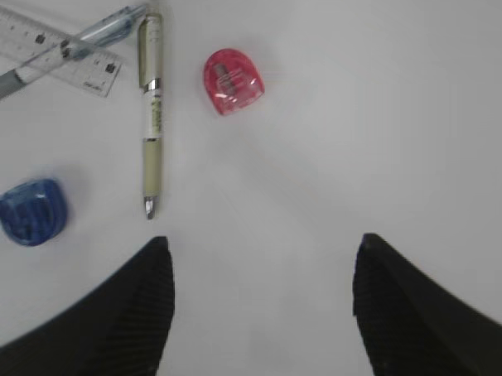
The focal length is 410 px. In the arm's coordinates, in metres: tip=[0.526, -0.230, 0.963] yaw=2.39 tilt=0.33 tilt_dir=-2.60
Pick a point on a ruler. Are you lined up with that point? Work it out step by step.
Ruler: at (45, 50)
Going straight down, the gripper lands at: (235, 170)
Error right in the image ≈ -0.124 m
Error up in the image ≈ 0.083 m
Image right, in the arm's axes = (cos(yaw), sin(yaw)) = (cos(2.39), sin(2.39)) = (-0.731, 0.683)
Image up, in the arm's axes = (-sin(yaw), cos(yaw)) = (-0.683, -0.731)
Move = error right × image right + error up × image up = -0.124 × (-0.731, 0.683) + 0.083 × (-0.683, -0.731) = (0.034, -0.145) m
Target = tip + move = (0.526, -0.230) + (0.034, -0.145) = (0.560, -0.375) m
Length of the move = √(0.034² + (-0.145)²) = 0.149 m
Lined up (within 0.02 m)? 0.149 ≥ 0.02, so no
